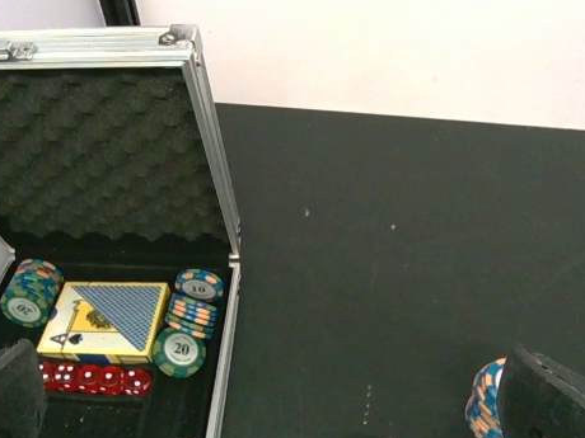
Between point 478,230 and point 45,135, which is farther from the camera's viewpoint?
point 478,230

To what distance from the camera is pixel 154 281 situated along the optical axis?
0.41 m

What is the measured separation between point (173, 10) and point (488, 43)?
0.35 m

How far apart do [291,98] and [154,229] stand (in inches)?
11.59

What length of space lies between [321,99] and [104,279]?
1.141ft

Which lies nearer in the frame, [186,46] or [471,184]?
[186,46]

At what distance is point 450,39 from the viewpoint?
1.772ft

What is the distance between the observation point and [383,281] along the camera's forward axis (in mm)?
448

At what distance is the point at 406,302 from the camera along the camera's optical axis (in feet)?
1.42

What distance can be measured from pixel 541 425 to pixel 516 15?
20.75 inches

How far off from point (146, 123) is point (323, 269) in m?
0.22

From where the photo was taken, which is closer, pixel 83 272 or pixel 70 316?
pixel 70 316

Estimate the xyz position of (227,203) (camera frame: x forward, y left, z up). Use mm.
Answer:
(365, 48, 11)

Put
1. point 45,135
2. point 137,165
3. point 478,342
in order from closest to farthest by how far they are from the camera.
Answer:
point 45,135
point 137,165
point 478,342

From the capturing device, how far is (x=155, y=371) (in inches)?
14.55

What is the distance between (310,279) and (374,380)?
10.5 centimetres

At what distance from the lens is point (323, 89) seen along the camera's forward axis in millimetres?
610

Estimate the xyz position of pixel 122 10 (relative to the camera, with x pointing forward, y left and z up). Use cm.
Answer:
(54.8, 19.3, 23.7)

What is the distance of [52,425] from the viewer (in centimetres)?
35.0

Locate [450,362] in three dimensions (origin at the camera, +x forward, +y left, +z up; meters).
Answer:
(0.393, -0.122, -0.111)

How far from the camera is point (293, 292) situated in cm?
44.0

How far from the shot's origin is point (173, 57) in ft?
0.84

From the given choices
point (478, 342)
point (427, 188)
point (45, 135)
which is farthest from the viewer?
point (427, 188)
